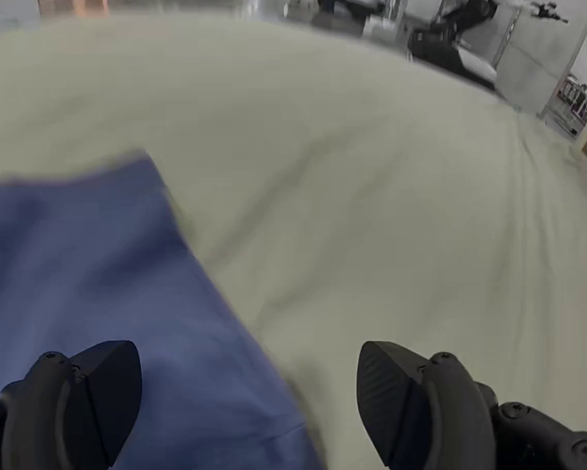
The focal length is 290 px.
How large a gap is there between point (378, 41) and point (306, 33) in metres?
2.475

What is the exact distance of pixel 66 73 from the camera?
9.62 inches

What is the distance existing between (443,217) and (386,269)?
0.081 meters

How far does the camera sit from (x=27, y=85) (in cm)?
21.8

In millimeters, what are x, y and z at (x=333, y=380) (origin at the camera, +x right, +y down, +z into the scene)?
(19, 65, 122)

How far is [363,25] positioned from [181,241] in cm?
358.1

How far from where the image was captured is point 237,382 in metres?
0.107

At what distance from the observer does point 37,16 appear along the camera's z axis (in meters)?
1.319

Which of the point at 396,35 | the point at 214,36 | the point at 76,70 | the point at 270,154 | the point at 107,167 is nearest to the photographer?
the point at 107,167

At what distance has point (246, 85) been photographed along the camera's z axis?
276 millimetres

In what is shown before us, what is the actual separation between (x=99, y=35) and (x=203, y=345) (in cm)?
52.5

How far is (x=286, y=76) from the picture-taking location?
12.20 inches

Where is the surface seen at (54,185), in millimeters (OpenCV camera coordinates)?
(-154, -31, 146)

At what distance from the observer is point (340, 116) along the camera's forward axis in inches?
10.64

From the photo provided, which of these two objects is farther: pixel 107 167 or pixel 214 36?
pixel 214 36

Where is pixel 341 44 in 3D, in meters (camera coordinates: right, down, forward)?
(0.098, -0.340, 0.457)

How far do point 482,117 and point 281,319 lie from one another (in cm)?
47.0

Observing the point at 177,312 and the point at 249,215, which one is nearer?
the point at 177,312

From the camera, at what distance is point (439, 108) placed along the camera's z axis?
0.362 metres

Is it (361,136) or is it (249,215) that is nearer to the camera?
(249,215)

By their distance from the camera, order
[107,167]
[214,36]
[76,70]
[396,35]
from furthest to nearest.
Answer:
[396,35] > [214,36] > [76,70] > [107,167]

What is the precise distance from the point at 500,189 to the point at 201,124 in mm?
303

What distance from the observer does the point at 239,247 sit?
0.154m
